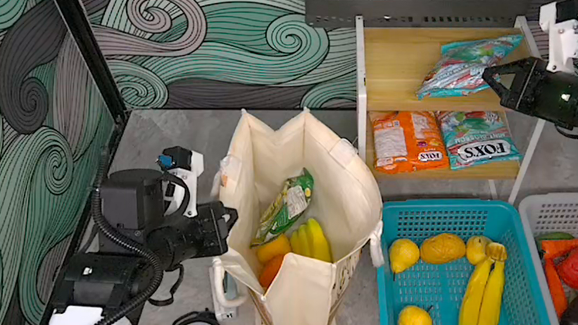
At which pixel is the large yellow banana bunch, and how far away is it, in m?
(310, 240), 0.925 m
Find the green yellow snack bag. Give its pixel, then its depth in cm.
(291, 201), 93.9 cm
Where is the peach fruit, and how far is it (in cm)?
(280, 246), 93.5 cm
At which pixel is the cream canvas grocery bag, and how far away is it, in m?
(301, 206), 0.954 m
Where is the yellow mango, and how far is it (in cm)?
(441, 248), 93.9 cm
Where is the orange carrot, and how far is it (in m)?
(550, 247), 0.936 m
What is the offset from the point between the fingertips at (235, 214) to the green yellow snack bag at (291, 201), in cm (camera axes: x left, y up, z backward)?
-6.6, 0.3, -18.2
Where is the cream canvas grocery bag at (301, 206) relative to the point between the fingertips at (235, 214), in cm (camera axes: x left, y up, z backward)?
-8.3, -0.8, -19.7
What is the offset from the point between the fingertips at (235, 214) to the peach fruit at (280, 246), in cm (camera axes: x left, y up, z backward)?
-4.6, -7.9, -17.8
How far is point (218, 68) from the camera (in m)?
1.182
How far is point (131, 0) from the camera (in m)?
1.053
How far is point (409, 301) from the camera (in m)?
0.936
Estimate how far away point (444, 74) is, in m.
0.735
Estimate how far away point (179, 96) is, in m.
1.246
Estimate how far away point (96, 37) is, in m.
1.116
